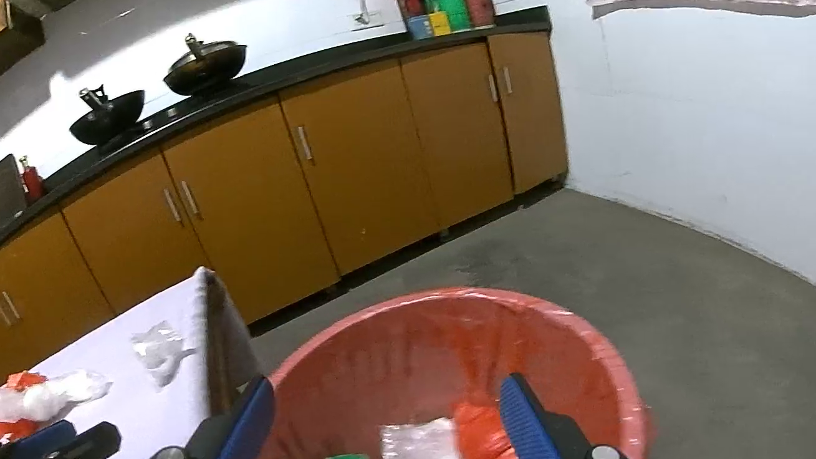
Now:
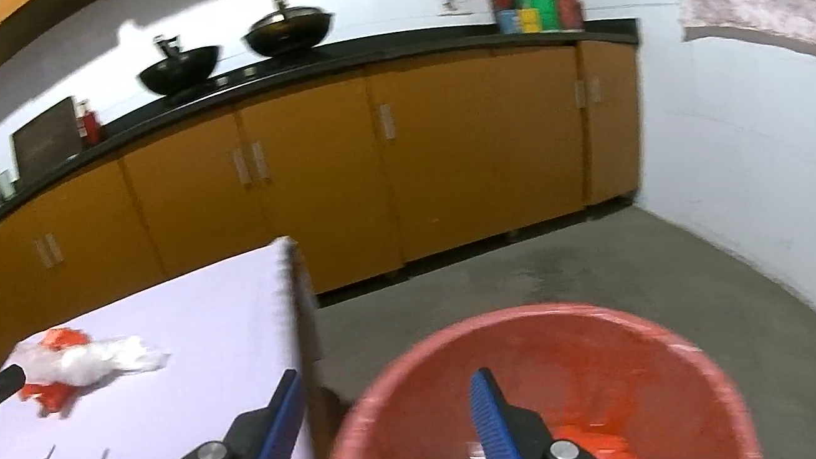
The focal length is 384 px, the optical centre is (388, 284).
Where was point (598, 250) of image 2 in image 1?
[531, 236]
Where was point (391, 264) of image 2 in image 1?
[328, 279]
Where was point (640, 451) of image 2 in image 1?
hidden
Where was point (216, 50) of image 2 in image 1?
[140, 94]
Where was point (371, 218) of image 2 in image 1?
[301, 238]
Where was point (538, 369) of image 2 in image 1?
[427, 354]
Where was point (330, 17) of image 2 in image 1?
[244, 48]
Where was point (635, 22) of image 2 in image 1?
[545, 8]
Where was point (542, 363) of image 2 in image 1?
[429, 348]
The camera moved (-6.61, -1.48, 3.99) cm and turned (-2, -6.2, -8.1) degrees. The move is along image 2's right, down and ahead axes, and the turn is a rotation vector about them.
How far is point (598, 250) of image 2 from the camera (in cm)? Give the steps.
Same point in image 1: (531, 236)
Lens distortion: too large to triangulate
Estimated depth ≈ 123.4 cm
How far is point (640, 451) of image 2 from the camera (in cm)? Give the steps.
Same point in image 1: hidden, so can't triangulate
Estimated depth ≈ 26.0 cm
